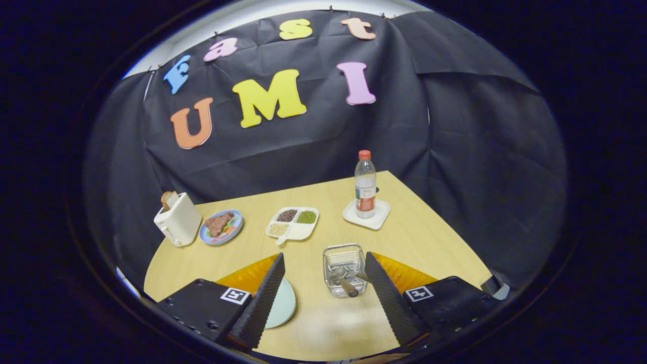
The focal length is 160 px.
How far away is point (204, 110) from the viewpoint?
600 millimetres

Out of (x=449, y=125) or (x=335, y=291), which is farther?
(x=449, y=125)

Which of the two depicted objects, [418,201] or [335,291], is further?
[418,201]

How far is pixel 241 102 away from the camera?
2.137ft

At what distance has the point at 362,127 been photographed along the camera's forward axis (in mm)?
831

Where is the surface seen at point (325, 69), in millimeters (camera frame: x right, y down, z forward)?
(-15, -710, 643)

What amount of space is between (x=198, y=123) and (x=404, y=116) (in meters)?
1.174

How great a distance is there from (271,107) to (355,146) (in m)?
0.519

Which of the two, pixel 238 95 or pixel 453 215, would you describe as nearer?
pixel 238 95

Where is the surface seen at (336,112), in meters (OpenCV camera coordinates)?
(0.044, -0.439, 0.770)

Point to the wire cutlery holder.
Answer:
[345, 268]

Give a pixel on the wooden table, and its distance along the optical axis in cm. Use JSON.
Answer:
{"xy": [419, 237], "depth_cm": 37.2}

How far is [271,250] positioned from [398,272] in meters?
0.405

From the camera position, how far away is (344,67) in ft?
2.074

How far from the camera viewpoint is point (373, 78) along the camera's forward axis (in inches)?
26.35

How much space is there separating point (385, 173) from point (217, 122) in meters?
0.952

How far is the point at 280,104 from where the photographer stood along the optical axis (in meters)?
0.704

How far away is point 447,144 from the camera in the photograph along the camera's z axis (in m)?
0.695

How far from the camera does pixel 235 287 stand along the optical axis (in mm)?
71
